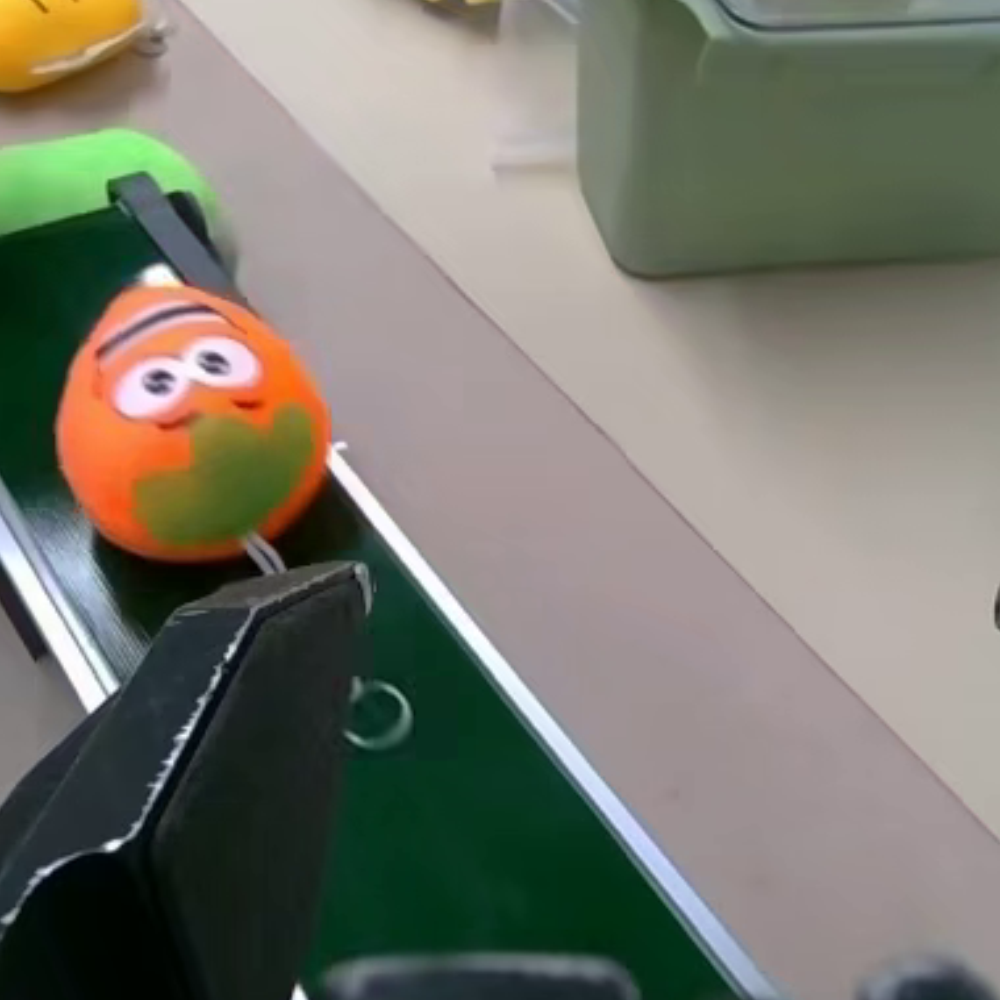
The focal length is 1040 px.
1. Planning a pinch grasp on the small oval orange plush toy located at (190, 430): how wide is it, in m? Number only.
0.07
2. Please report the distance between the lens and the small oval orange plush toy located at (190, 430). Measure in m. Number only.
0.26
